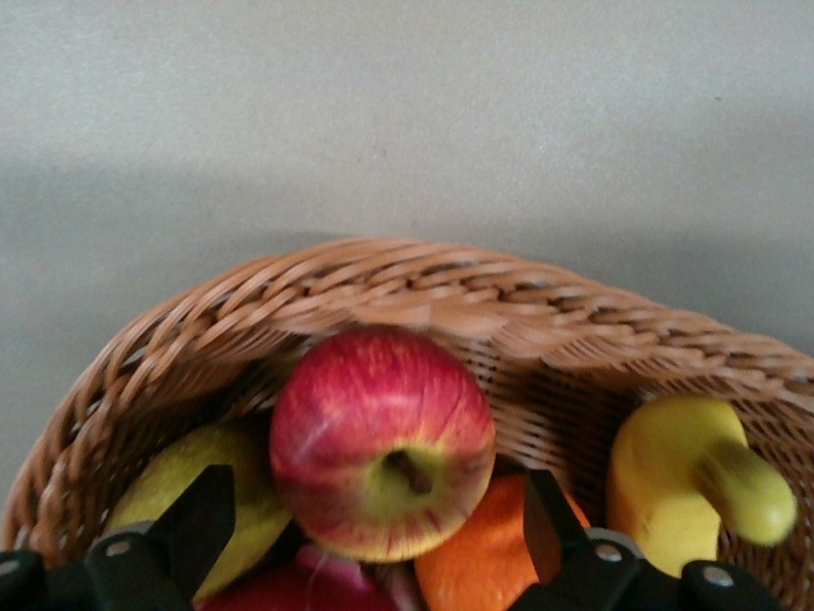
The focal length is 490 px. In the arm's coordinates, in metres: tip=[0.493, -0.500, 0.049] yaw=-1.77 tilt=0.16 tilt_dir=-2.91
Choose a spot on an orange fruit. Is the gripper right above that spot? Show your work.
Orange fruit: pixel (477, 561)
Where the gripper would land: (380, 497)
Offset right in the image ≈ 0.031 m
Offset up in the image ≈ -0.017 m
Image right, in the arm's axes = (cos(yaw), sin(yaw)) = (cos(-1.77), sin(-1.77)) = (-0.198, -0.980)
Image up, in the arm's axes = (-sin(yaw), cos(yaw)) = (0.980, -0.198)
Move = offset right × image right + offset up × image up = 0.031 × (-0.198, -0.980) + (-0.017) × (0.980, -0.198) = (-0.023, -0.027) m
Goal = tip + move = (0.493, -0.500) + (-0.023, -0.027) = (0.470, -0.527) m
Distance to move = √((-0.023)² + (-0.027)²) = 0.035 m
Lined up (within 0.02 m)? 0.035 ≥ 0.02, so no
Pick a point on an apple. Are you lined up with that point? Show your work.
Apple: pixel (382, 439)
Where the gripper would land: (380, 497)
Offset right in the image ≈ 0.001 m
Offset up in the image ≈ 0.035 m
Image right, in the arm's axes = (cos(yaw), sin(yaw)) = (cos(-1.77), sin(-1.77)) = (-0.198, -0.980)
Image up, in the arm's axes = (-sin(yaw), cos(yaw)) = (0.980, -0.198)
Move = offset right × image right + offset up × image up = 0.001 × (-0.198, -0.980) + 0.035 × (0.980, -0.198) = (0.034, -0.008) m
Goal = tip + move = (0.493, -0.500) + (0.034, -0.008) = (0.527, -0.508) m
Distance to move = √(0.034² + (-0.008)²) = 0.035 m
Lined up (within 0.02 m)? 0.035 ≥ 0.02, so no
